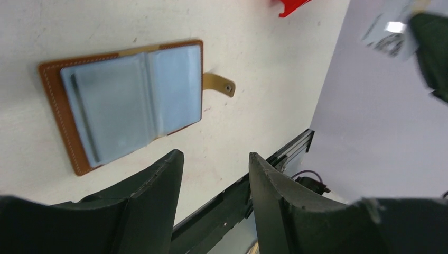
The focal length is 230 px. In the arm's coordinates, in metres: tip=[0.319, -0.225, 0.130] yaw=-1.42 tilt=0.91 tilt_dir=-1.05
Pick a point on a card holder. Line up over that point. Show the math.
Card holder: pixel (125, 94)
Going straight down, the gripper lands at: (124, 104)
Offset right in the picture ≈ 0.003 m
Offset up in the picture ≈ 0.009 m
Picture right, in the arm's axes = (cos(yaw), sin(yaw)) = (cos(-1.42), sin(-1.42)) = (0.150, -0.989)
Picture up, in the arm's axes = (-sin(yaw), cos(yaw)) = (0.989, 0.150)
Move = offset right × picture right + offset up × picture up = 0.003 × (0.150, -0.989) + 0.009 × (0.989, 0.150) = (0.009, -0.002) m
New position = tip + move = (0.319, -0.225) + (0.009, -0.002) = (0.328, -0.227) m
Distance to move = √(0.009² + (-0.002)²) = 0.009 m
Lined up before moving (within 0.02 m)? 0.009 < 0.02, so yes
